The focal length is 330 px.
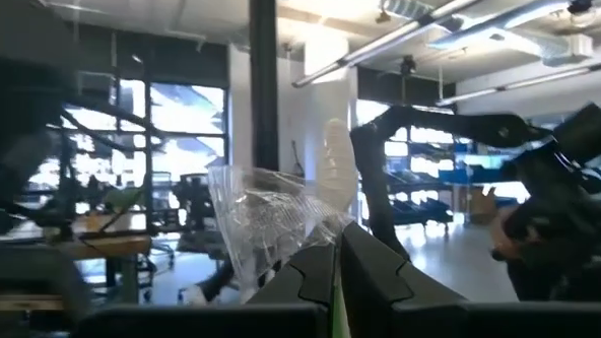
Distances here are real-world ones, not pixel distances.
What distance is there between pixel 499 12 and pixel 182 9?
3595 mm

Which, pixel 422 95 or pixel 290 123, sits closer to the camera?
pixel 290 123

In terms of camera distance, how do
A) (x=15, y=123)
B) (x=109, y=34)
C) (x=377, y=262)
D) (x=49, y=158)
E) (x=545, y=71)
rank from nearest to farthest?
(x=377, y=262), (x=15, y=123), (x=49, y=158), (x=109, y=34), (x=545, y=71)

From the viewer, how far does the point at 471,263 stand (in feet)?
11.550

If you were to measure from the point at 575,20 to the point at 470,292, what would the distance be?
3705mm

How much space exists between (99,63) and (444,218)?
5146mm

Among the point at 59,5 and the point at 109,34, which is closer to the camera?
the point at 59,5

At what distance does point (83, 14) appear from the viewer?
4.036 meters

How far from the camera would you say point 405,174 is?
475.7 cm

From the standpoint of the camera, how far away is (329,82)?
15.772ft

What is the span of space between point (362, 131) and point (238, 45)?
183.12 inches

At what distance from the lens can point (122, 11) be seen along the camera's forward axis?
12.903ft

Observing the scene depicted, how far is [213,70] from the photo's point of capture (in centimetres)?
480.2

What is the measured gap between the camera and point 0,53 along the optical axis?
16.7 centimetres

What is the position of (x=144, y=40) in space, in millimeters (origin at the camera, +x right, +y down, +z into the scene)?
(-2122, -1757, 4505)

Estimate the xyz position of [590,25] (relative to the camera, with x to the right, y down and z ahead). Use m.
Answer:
(3.733, -1.844, 4.117)

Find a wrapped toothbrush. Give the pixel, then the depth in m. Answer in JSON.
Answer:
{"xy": [331, 178], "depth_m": 0.116}

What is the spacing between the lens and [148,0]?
146.91 inches
